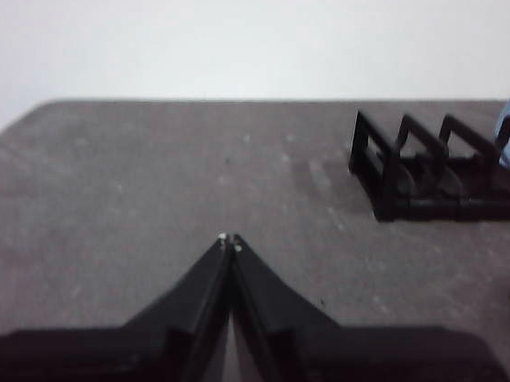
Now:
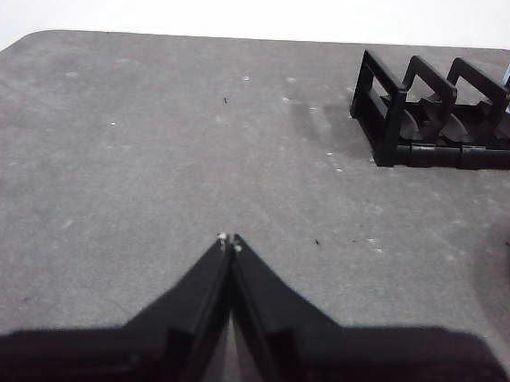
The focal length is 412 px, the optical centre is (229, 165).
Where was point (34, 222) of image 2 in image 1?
[43, 290]
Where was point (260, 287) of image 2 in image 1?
on the gripper
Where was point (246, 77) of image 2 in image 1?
[247, 138]
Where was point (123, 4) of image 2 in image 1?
[129, 73]
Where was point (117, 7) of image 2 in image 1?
[124, 77]
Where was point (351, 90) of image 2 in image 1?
[348, 147]
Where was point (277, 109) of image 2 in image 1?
[277, 168]
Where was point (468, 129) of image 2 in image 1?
[463, 182]
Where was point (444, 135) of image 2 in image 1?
[441, 189]
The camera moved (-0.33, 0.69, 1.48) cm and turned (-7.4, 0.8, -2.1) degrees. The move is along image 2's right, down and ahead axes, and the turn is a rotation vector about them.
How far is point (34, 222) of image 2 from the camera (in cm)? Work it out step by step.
Match in image 1: (43, 290)
Lens distortion: small
Corrected for the turn = (43, 290) rotated by (7.4, -0.8, 2.1) degrees = (38, 228)
Disparity in y = 228 - 222 = 6 px, too small to triangulate
Depth: about 31.1 cm
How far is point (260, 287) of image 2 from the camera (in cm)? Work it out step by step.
Match in image 1: it moves with the camera, so can't triangulate
Depth: about 9.4 cm
